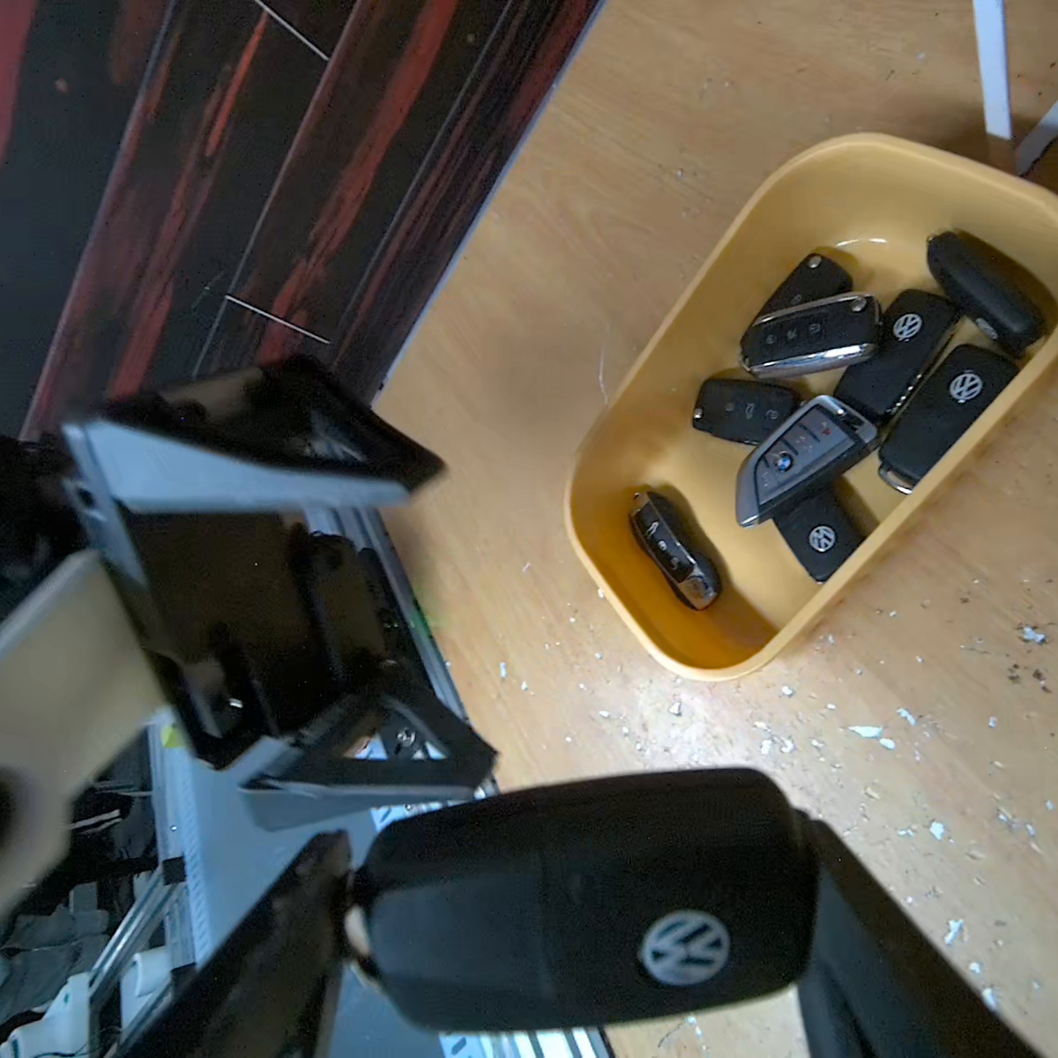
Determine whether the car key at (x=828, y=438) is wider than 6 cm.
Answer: No.
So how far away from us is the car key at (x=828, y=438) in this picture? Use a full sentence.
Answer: The estimated depth of the car key at (x=828, y=438) from the camera is 30.3 cm.
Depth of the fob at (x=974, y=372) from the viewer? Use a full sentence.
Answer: From the viewpoint of this photo, the fob at (x=974, y=372) is 27.3 cm away.
